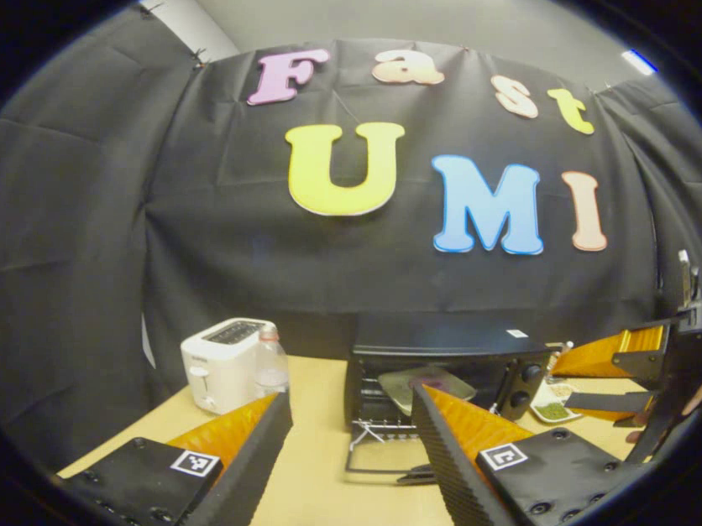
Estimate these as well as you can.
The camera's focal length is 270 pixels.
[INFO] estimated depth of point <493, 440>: 73 mm
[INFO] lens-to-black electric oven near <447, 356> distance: 355 mm
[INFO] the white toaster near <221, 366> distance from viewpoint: 378 mm
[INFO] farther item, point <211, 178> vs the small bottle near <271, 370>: point <211, 178>
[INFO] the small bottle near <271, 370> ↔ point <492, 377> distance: 400 mm
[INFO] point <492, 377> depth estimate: 414 mm
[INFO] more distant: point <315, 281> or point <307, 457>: point <315, 281>
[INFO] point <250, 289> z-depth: 731 mm
